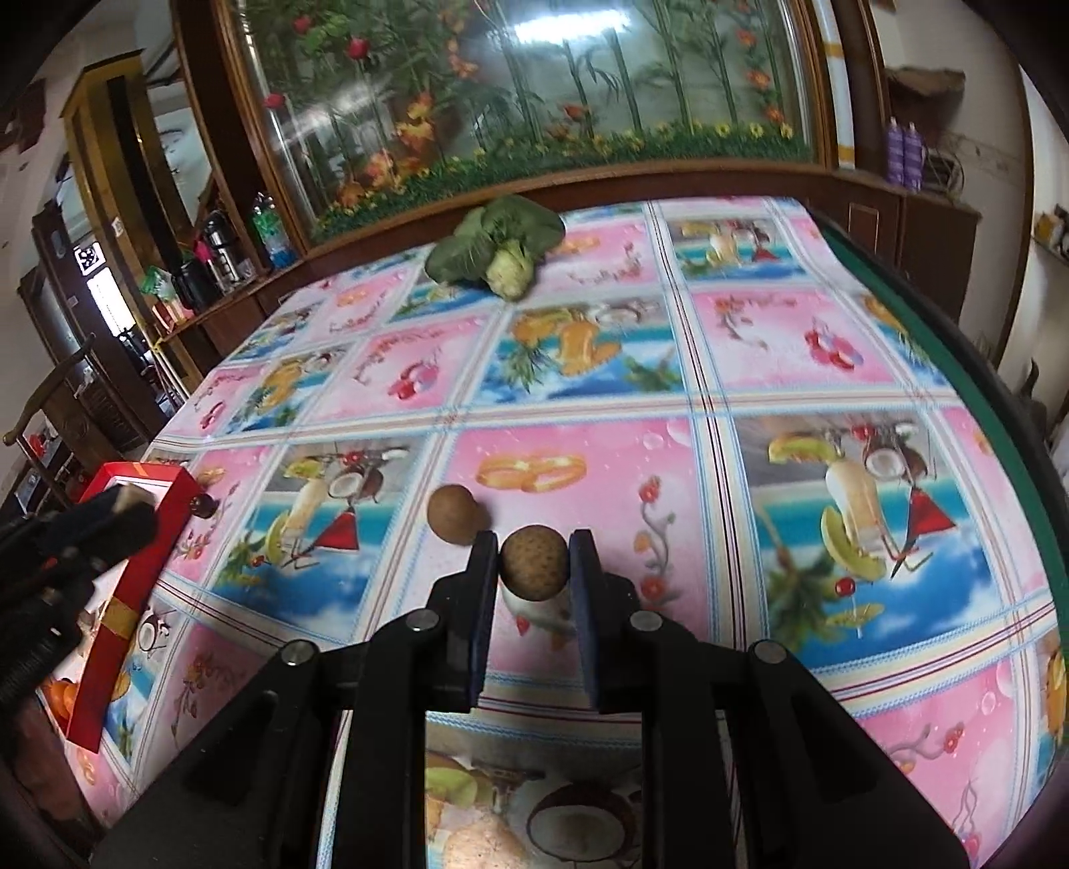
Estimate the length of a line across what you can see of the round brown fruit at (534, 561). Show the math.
Real size ~ 2.3 cm
Edge pixels: (534, 525), (534, 601)
Size in pixels = 601 - 525 = 76 px
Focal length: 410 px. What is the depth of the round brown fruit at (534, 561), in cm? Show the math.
Distance from the camera = focal length * real size / size in pixels = 410 * 2.3 / 76 = 12.4 cm
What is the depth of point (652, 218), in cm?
38.8
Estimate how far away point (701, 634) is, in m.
0.123
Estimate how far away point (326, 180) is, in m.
1.109
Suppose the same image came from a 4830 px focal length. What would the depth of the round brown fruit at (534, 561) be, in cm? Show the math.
Distance from the camera = focal length * real size / size in pixels = 4830 * 2.3 / 76 = 146.2 cm
